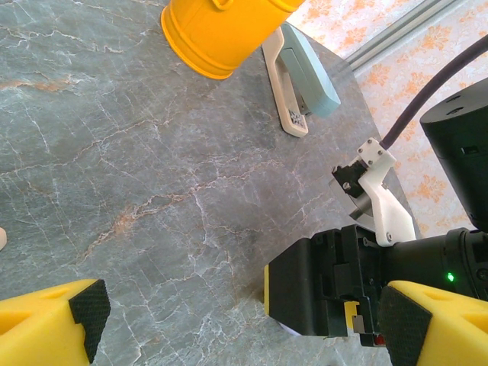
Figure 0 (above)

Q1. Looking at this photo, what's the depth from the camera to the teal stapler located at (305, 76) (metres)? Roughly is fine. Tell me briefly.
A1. Roughly 0.35 metres from the viewpoint.

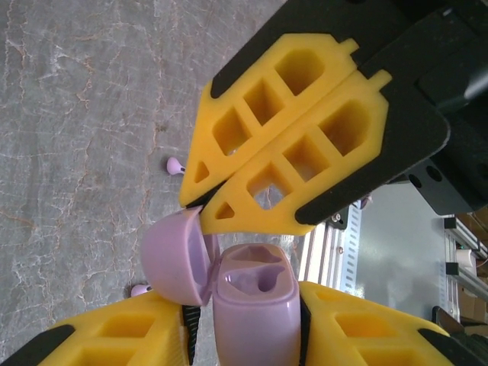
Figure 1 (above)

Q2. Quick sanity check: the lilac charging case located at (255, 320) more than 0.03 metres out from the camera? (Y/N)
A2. Y

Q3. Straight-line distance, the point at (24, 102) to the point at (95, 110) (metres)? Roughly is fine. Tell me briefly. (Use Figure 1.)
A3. 0.05 metres or so.

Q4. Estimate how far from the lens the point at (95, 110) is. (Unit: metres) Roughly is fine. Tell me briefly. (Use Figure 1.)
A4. About 0.26 metres from the camera.

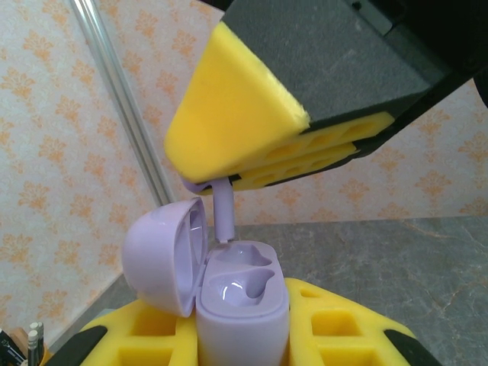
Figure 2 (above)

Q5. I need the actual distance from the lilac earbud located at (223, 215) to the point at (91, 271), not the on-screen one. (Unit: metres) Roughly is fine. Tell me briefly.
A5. Approximately 0.63 metres.

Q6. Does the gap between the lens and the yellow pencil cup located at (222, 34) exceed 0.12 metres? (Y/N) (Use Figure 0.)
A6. Y

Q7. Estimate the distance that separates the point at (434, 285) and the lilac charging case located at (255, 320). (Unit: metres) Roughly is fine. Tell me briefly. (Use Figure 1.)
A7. It's about 0.75 metres.

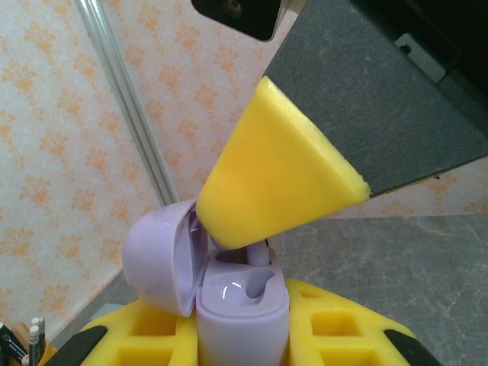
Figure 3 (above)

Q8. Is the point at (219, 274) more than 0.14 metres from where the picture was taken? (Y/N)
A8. N

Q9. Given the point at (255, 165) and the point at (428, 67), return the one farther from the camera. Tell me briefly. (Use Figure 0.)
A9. The farther one is the point at (428, 67).

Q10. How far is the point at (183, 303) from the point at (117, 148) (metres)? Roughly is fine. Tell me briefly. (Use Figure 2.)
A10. It's about 0.71 metres.

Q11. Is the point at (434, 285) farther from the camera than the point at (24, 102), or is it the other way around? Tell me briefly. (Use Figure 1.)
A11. Probably the point at (434, 285).

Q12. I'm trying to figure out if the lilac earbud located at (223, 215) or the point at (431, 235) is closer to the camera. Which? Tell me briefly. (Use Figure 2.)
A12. Closer: the lilac earbud located at (223, 215)

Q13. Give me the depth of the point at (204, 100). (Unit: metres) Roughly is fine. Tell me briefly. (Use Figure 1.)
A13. Roughly 0.09 metres from the viewpoint.

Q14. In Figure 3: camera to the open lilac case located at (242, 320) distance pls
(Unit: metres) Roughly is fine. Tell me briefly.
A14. 0.05 metres.

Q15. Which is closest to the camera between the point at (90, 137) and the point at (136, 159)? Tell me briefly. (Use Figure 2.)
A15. The point at (90, 137) sits closer.

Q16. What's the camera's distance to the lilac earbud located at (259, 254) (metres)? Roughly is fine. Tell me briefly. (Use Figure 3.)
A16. Roughly 0.08 metres.

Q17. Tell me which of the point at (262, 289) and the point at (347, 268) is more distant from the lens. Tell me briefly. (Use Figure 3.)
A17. My answer is the point at (347, 268).

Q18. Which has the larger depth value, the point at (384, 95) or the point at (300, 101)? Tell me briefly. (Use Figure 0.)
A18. The point at (384, 95), it's more distant.

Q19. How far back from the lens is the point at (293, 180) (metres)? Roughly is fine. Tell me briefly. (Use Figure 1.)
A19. 0.08 metres or so.

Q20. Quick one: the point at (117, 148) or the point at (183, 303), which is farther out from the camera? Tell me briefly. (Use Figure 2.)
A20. The point at (117, 148) is deeper.

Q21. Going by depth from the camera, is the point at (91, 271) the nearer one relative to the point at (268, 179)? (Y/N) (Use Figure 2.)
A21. N

